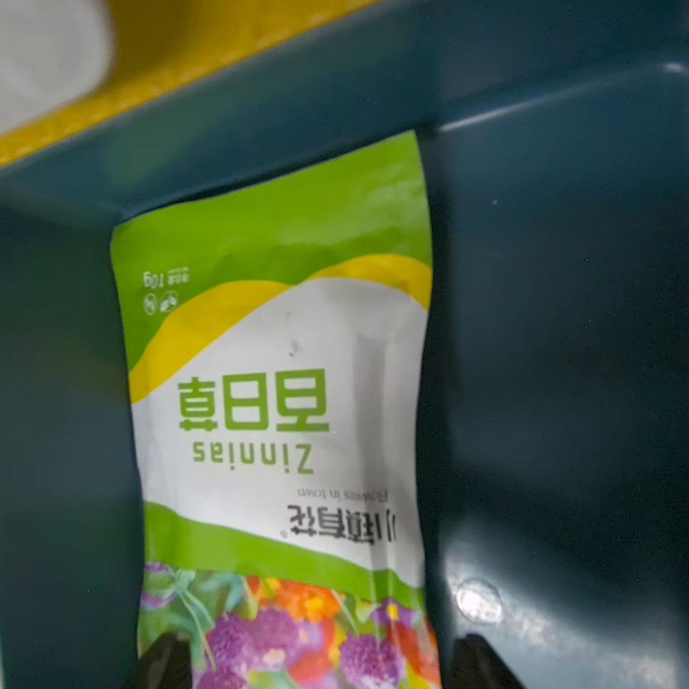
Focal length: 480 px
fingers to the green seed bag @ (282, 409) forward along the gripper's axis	6.2 centimeters
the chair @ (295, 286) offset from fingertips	chair not found
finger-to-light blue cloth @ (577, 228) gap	no light blue cloth visible
